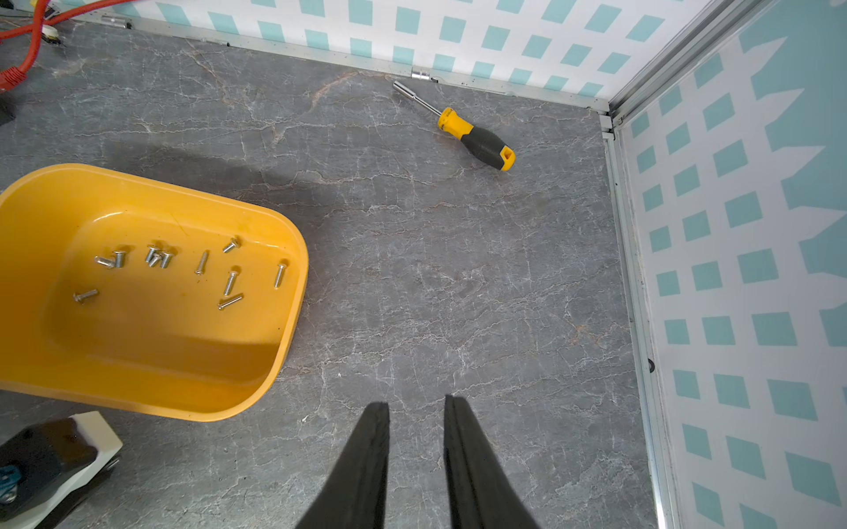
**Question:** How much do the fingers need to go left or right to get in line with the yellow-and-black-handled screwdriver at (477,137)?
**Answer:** 2.9 inches right

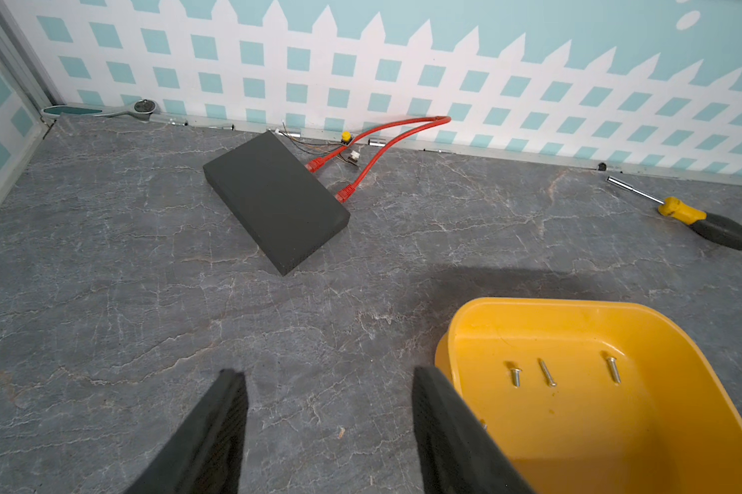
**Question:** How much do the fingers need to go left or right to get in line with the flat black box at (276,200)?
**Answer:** 2.2 inches left

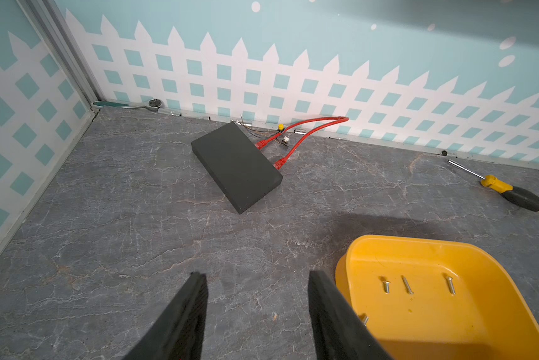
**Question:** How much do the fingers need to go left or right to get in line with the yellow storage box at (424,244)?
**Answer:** 10.0 inches right

